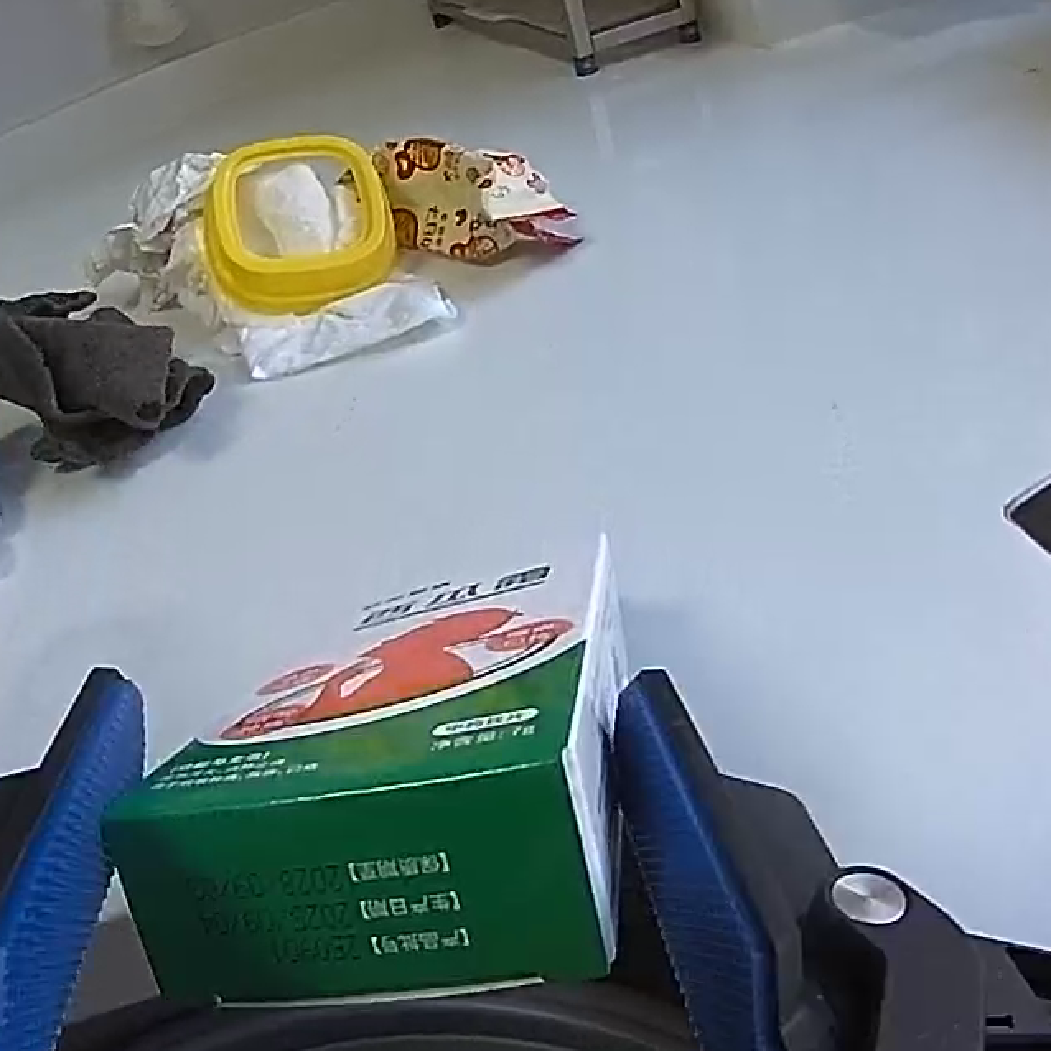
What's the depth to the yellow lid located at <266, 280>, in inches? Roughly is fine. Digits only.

14

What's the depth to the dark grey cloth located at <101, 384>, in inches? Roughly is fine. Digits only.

12

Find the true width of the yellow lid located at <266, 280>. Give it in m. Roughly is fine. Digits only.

0.07

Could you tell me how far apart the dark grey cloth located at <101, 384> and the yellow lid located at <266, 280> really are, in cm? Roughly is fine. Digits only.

8

